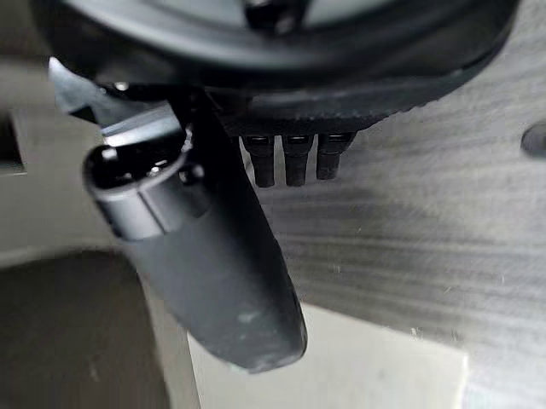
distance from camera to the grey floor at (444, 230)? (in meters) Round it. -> From where the picture was taken, the grey floor at (444, 230) is about 0.60 meters away.
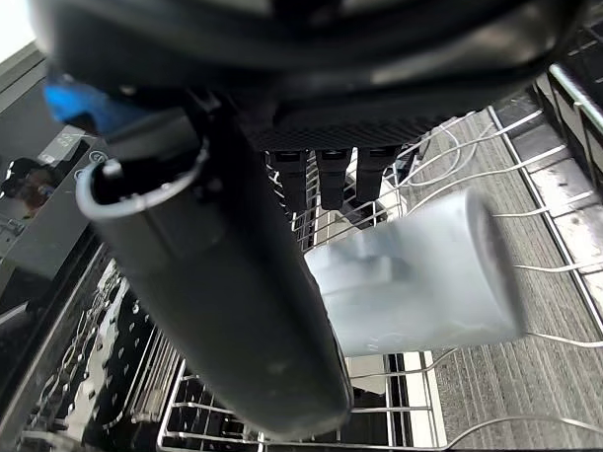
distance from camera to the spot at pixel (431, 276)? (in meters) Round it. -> From where the picture was taken, the spot at pixel (431, 276) is about 0.13 meters away.
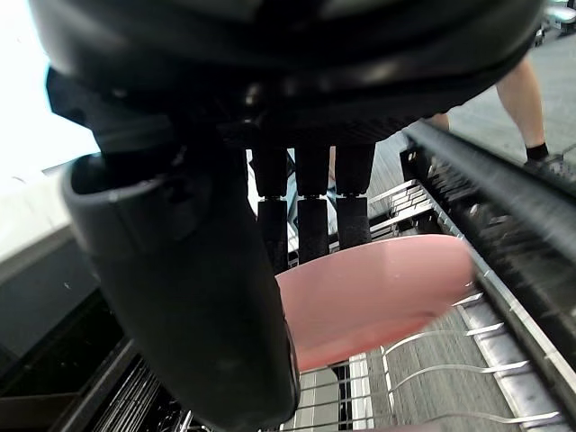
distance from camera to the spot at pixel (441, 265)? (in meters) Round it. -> From where the picture was taken, the spot at pixel (441, 265) is about 0.11 meters away.
